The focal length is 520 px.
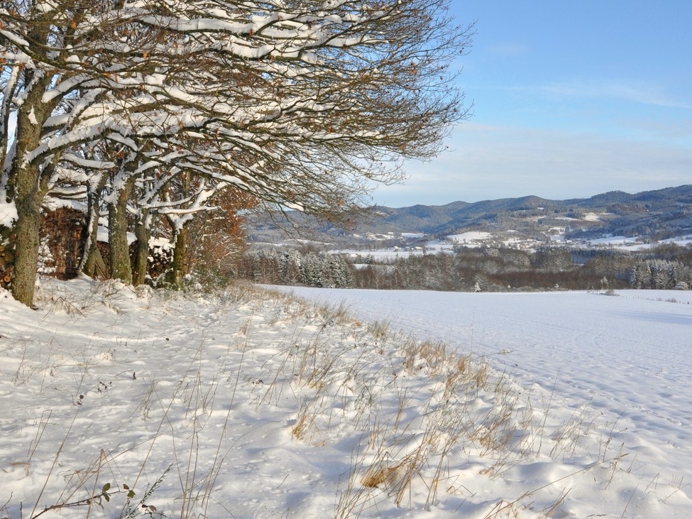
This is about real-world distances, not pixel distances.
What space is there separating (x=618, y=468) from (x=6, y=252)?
7804 mm

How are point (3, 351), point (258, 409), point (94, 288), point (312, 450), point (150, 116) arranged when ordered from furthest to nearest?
point (94, 288), point (150, 116), point (3, 351), point (258, 409), point (312, 450)

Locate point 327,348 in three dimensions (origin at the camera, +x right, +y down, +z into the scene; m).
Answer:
(-0.22, 1.19, 7.08)

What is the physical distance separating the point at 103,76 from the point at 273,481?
405 cm

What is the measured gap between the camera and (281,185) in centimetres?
844

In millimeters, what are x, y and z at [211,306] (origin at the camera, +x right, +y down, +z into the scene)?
(-2780, 971, 11307)

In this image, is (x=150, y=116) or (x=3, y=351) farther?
(x=150, y=116)

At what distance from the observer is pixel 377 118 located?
7.27m

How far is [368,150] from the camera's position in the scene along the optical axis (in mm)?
9175

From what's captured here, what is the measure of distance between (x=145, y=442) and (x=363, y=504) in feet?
4.57

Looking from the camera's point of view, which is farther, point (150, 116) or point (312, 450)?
point (150, 116)

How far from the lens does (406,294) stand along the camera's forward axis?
1728 inches

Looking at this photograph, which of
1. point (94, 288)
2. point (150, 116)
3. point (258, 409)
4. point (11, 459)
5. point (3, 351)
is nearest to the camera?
point (11, 459)

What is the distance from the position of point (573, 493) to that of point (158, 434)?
2.73 meters

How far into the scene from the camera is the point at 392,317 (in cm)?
2270

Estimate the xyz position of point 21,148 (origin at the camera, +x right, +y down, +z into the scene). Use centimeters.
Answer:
(-427, -150, 740)

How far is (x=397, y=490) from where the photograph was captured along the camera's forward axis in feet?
9.73

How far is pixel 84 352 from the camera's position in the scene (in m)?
5.49

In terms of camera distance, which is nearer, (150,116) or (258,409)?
(258,409)

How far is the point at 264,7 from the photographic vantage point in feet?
21.2

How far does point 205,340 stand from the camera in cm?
674

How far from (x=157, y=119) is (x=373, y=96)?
9.87ft

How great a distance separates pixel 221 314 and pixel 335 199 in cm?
292
